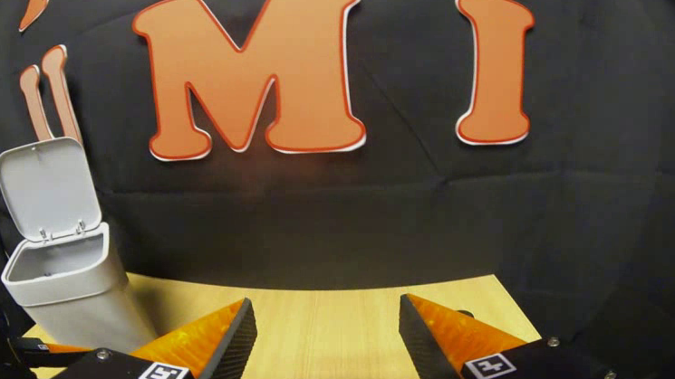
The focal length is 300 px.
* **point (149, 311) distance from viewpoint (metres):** 0.473
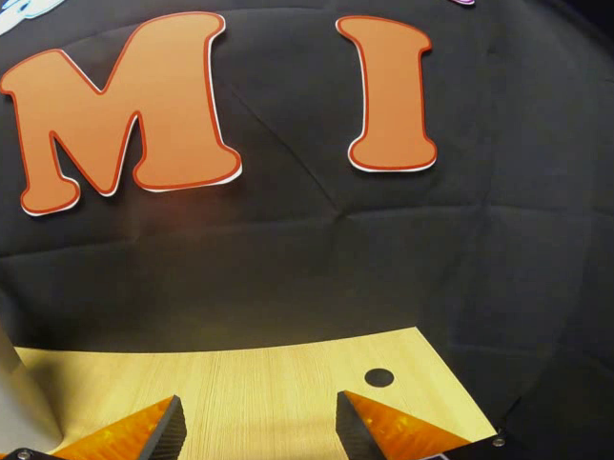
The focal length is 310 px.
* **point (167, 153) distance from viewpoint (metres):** 0.367
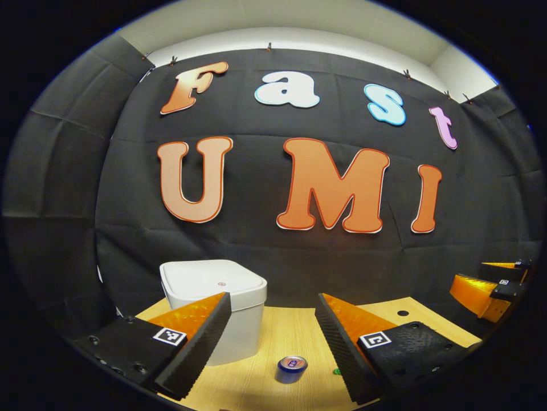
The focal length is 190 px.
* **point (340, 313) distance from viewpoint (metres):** 0.100
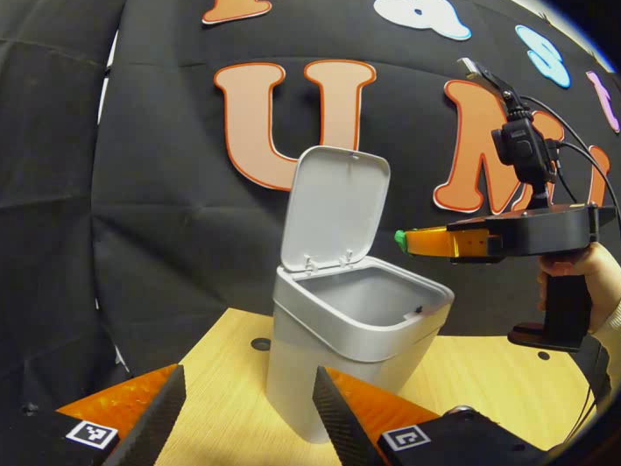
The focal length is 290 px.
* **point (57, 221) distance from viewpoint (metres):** 0.419
